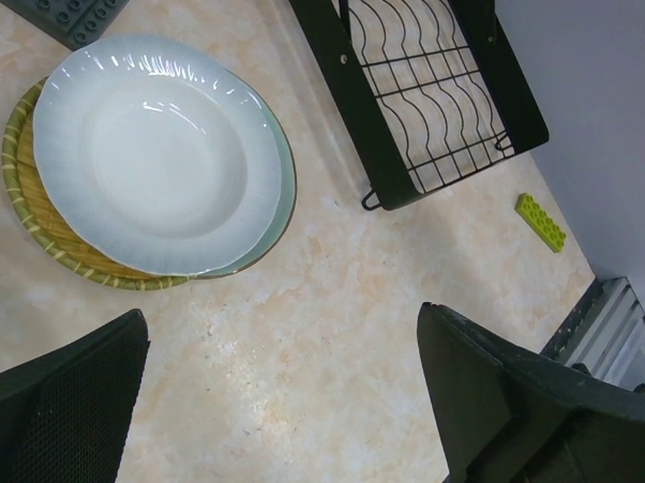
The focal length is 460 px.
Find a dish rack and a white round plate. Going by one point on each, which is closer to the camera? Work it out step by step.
Dish rack: at (415, 56), depth ≈ 57.1 cm
White round plate: at (159, 163), depth ≈ 36.3 cm
Comparison: 36.3 < 57.1
Closer to the camera: white round plate
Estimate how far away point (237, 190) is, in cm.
37.4
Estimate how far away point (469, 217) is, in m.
0.587
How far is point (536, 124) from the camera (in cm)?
59.5
